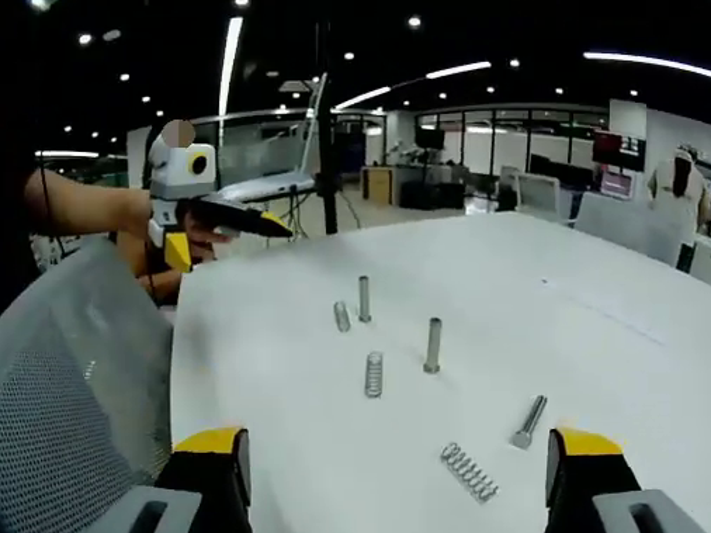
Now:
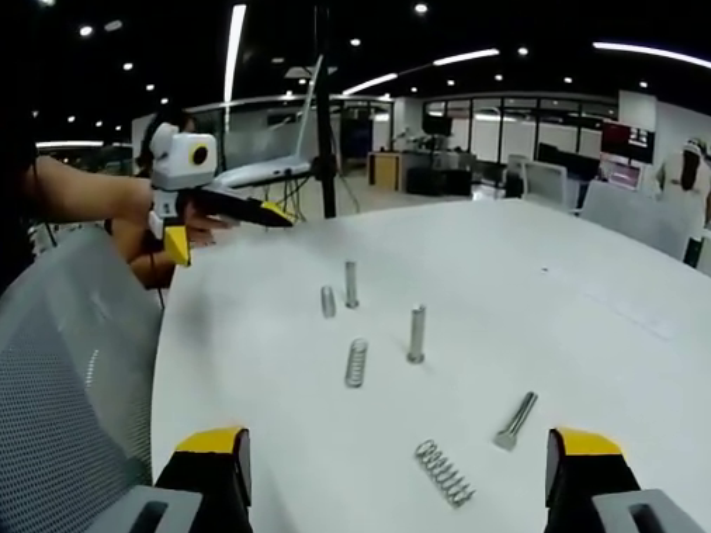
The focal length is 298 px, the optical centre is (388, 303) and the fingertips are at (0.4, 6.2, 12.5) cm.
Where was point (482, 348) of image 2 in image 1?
[492, 357]
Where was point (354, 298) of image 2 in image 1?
[367, 313]
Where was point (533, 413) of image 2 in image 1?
[543, 415]
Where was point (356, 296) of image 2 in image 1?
[369, 310]
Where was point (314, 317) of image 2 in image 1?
[327, 331]
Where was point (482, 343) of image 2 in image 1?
[492, 353]
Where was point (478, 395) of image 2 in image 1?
[492, 401]
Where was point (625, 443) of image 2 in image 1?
[627, 440]
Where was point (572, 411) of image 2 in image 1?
[578, 413]
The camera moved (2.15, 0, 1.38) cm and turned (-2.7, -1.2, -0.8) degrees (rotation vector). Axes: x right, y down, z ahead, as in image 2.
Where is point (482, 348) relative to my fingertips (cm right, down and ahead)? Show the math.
In image 1: (492, 357)
Lens distortion: too large to triangulate
Estimated depth: about 29.7 cm
Right of the camera: about 9.8 cm
Down from the camera: about 4.6 cm
From the fingertips = (right, down, depth) - fingertips = (9.8, 4.6, 29.7) - (0.4, 6.2, 12.5) = (9.4, -1.6, 17.2) cm
Between the fingers? no
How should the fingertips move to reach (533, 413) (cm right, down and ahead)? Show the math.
In image 1: (543, 415)
Lens distortion: too large to triangulate
Estimated depth: about 21.9 cm
Right of the camera: about 12.2 cm
Down from the camera: about 9.3 cm
From the fingertips = (right, down, depth) - fingertips = (12.2, 9.3, 21.9) - (0.4, 6.2, 12.5) = (11.8, 3.1, 9.4) cm
Between the fingers? no
